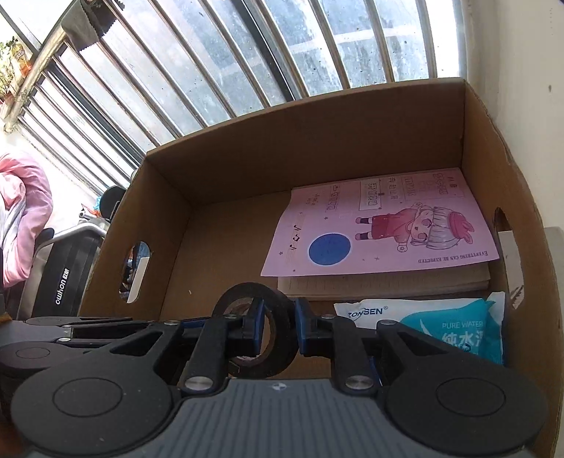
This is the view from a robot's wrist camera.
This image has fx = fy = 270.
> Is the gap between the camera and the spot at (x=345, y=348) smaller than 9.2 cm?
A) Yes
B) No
A
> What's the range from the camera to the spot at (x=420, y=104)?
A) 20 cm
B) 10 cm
A
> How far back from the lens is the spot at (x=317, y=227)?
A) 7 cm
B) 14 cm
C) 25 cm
C
